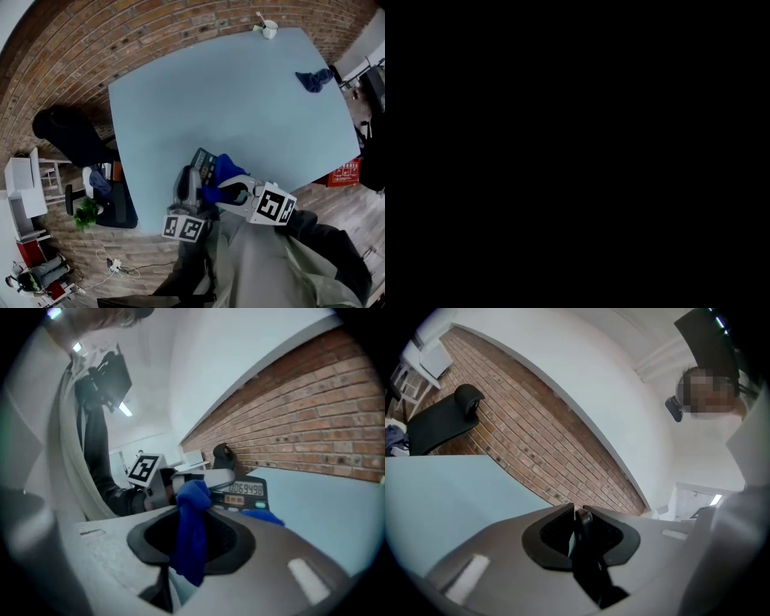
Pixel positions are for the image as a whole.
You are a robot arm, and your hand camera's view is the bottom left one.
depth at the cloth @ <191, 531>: 8 cm.
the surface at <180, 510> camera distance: 9 cm.
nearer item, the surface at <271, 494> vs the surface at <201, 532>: The surface at <201, 532>.
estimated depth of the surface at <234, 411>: 76 cm.
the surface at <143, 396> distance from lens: 231 cm.
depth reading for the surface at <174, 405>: 215 cm.
